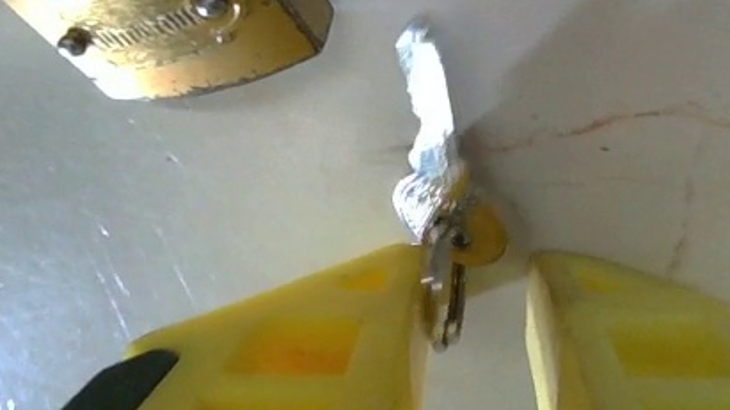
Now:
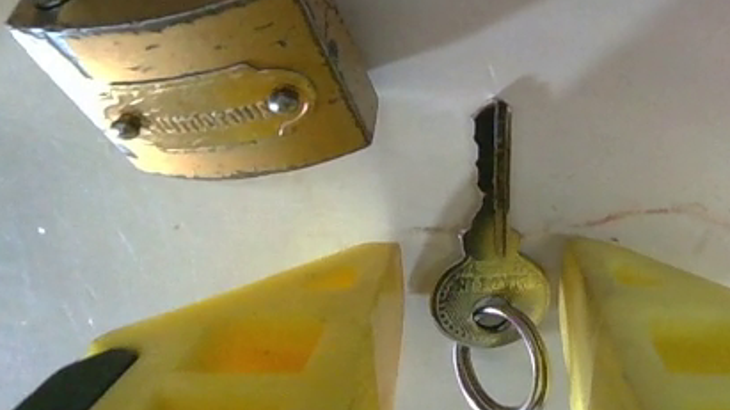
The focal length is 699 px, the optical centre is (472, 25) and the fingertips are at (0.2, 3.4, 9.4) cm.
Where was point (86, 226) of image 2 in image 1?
[87, 161]
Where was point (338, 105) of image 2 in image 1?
[273, 7]
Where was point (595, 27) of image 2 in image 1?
out of view
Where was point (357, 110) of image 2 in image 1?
[298, 14]
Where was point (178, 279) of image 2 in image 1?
[177, 211]
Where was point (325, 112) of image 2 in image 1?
[261, 16]
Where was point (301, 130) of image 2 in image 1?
[239, 36]
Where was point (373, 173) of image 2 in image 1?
[341, 91]
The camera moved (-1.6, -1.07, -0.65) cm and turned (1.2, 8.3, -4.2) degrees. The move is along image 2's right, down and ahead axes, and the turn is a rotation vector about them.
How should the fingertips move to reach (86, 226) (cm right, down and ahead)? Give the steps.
Same point in image 1: (87, 161)
Lens distortion: small
Corrected for the turn = (87, 161) rotated by (-1.2, -8.3, 4.2) degrees = (-70, 155)
Disparity in x = -70 - 86 = -156 px
Pixels from centre = -70 - 472 = -542 px
Depth = (focal length * move right - pixels from centre * move ahead) / disparity = (699 * (-1.6) - (-542) * (-0.65)) / (-156) = (-1118.4 - 352.3) / (-156) = -1470.7 / (-156) = 9.4 cm
Right of the camera = (x - centre x) * depth / focal length = (86 - 472) * 9.4 / 699 = -5.2 cm
Down from the camera = (y - centre y) * depth / focal length = (226 - 25) * 9.4 / 699 = 2.7 cm
Offset = (right, down, depth) - fingertips = (-5.2, 2.7, 9.4) - (0.2, 3.4, 9.4) = (-5.4, -0.7, 0.0) cm
Would closing now pinch that exact spot? no
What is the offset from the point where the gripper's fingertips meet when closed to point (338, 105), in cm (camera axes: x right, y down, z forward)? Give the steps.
Same point in image 1: (273, 7)
Lens distortion: small
Corrected for the turn = (273, 7) rotated by (-1.2, -8.3, 4.2) degrees = (160, 2)
Disparity in x = 160 - 338 = -178 px
Pixels from centre = 160 - 472 = -312 px
Depth = (focal length * move right - pixels from centre * move ahead) / disparity = (699 * (-1.6) - (-312) * (-0.65)) / (-178) = (-1118.4 - 202.8) / (-178) = -1321.2 / (-178) = 7.4 cm
Right of the camera = (x - centre x) * depth / focal length = (338 - 472) * 7.4 / 699 = -1.4 cm
Down from the camera = (y - centre y) * depth / focal length = (105 - 25) * 7.4 / 699 = 0.8 cm
Offset = (right, down, depth) - fingertips = (-1.4, 0.8, 7.4) - (0.2, 3.4, 9.4) = (-1.6, -2.6, -2.0) cm
Would closing now pinch that exact spot? no
